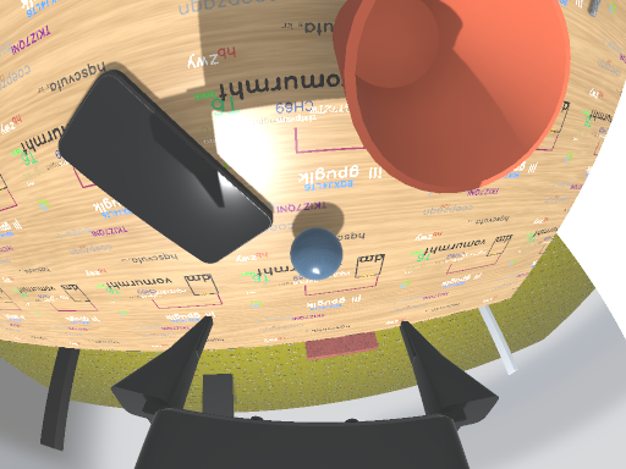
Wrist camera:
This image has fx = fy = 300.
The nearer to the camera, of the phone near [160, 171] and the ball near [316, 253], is the phone.
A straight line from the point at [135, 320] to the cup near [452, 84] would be 0.355 metres long.
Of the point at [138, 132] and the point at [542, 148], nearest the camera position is the point at [138, 132].
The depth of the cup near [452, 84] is 0.125 metres.
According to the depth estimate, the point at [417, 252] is 0.258 metres from the camera.
